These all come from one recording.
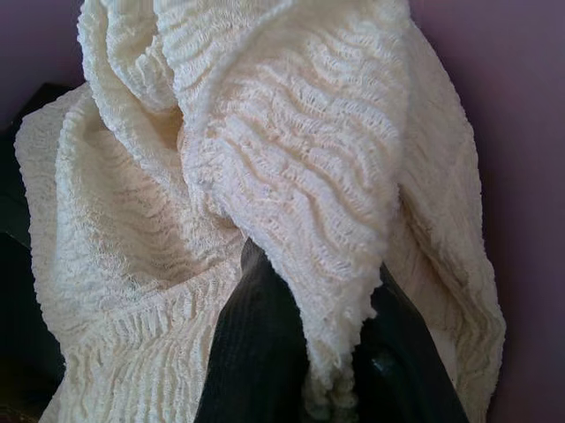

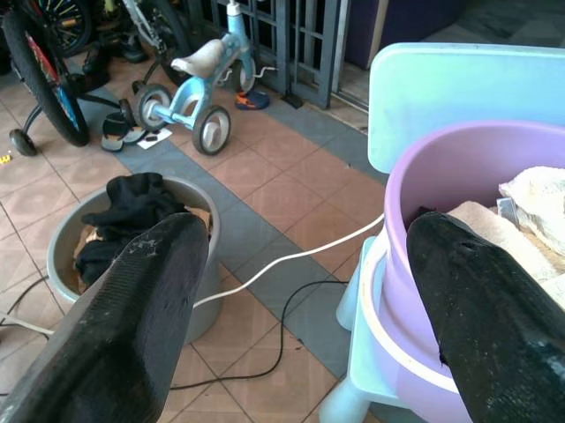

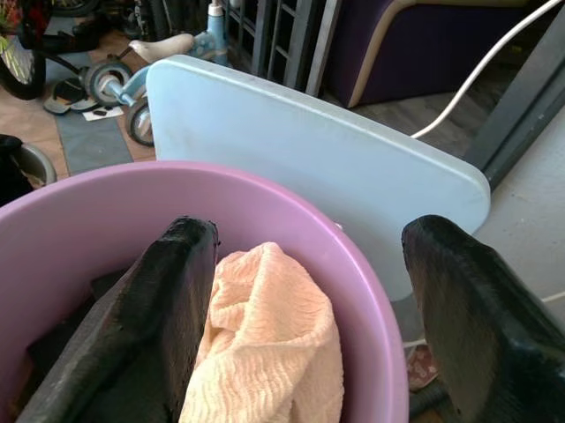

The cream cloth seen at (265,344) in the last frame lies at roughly 227 mm from the camera.
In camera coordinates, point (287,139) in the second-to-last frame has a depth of 1270 mm.
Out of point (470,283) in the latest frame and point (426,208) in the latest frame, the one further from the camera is point (426,208) in the latest frame.
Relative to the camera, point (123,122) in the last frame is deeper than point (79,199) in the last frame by 923 mm.
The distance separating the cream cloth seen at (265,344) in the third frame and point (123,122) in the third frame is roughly 1181 mm.
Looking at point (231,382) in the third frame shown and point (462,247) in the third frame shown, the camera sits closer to point (462,247) in the third frame shown.
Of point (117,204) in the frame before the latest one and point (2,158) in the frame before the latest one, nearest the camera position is point (117,204) in the frame before the latest one.
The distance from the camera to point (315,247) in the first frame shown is 58 mm.
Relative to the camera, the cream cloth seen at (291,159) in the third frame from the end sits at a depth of 64 mm.
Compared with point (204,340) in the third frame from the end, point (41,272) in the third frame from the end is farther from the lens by 26 mm.
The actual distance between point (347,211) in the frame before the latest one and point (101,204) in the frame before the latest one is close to 653 mm.
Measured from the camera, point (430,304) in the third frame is 88 mm away.
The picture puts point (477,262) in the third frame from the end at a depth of 86 mm.
